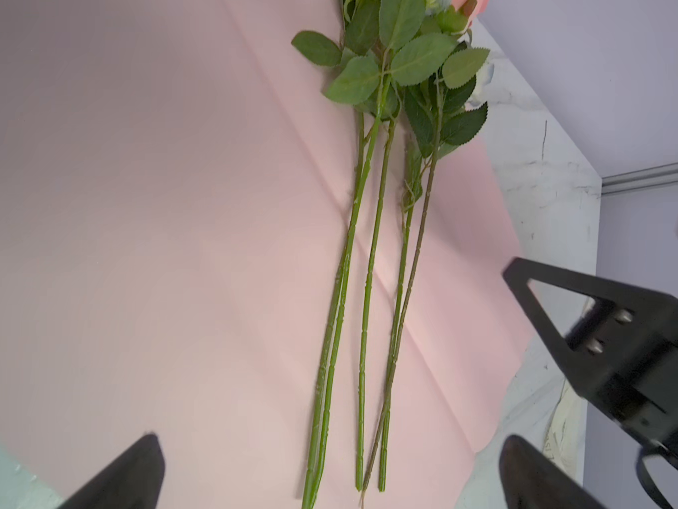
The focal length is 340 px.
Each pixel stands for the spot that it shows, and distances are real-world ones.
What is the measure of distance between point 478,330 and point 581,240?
386 mm

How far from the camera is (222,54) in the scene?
25.9 cm

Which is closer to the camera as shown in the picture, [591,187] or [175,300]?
[175,300]

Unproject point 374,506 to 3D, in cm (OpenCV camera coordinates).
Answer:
(3.4, 22.7, 31.9)

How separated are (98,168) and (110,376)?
0.393 feet

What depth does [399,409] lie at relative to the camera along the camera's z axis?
347 mm

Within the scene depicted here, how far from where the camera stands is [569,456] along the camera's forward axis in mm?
570

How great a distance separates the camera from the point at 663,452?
19.0cm

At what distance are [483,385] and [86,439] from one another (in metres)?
0.42

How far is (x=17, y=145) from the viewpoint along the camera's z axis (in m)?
0.19

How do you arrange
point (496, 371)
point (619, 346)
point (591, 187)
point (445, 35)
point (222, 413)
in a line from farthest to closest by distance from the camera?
point (591, 187)
point (496, 371)
point (445, 35)
point (222, 413)
point (619, 346)

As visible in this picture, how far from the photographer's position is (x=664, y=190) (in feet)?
2.27

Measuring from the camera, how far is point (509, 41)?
1.681ft

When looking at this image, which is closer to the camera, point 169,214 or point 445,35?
point 169,214

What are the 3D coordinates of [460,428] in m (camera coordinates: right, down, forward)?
(0.147, 0.197, 0.404)

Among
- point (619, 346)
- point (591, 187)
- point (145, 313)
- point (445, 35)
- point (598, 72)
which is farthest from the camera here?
point (591, 187)

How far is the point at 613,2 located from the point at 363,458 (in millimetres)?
600

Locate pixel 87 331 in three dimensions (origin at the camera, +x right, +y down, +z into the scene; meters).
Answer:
(-0.150, 0.043, 0.200)

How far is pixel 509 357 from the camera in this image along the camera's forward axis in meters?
0.48

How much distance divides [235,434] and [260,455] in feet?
0.09

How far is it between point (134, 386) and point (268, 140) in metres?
0.19

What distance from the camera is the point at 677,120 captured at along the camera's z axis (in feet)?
1.94
